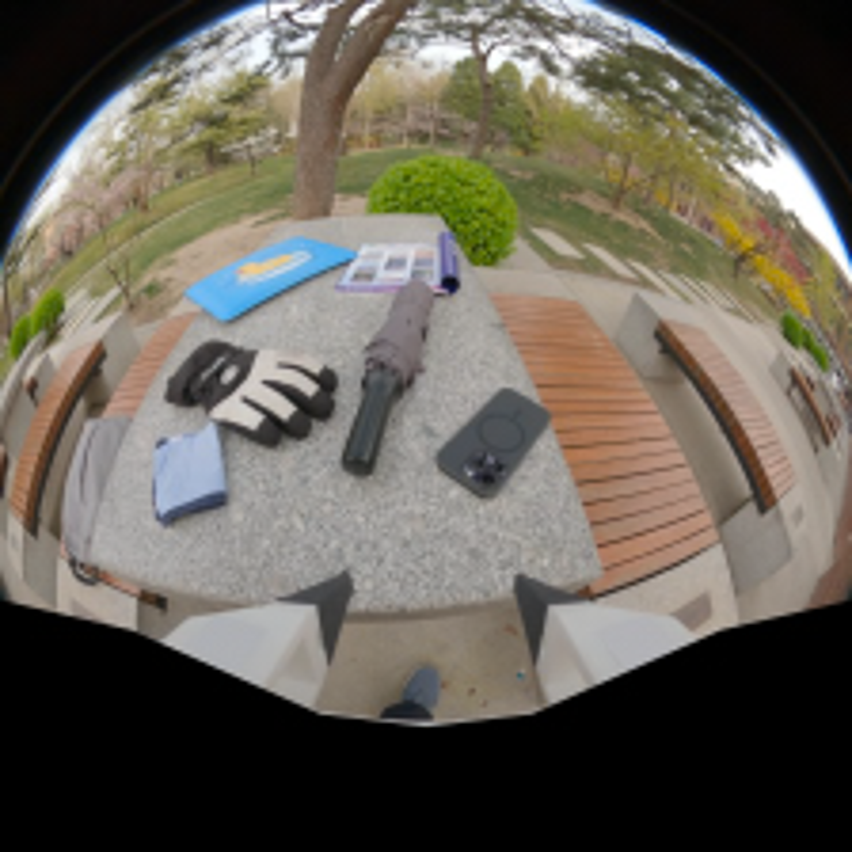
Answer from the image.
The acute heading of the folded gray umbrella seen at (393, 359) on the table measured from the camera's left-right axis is 78°.
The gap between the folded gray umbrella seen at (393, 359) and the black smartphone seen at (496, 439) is 5.5cm.
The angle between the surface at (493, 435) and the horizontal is 2°.
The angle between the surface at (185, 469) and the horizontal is 3°.
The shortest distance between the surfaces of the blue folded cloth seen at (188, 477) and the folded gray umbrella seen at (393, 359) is 12.3cm.
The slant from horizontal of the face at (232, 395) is 12°.
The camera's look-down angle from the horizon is 49°.
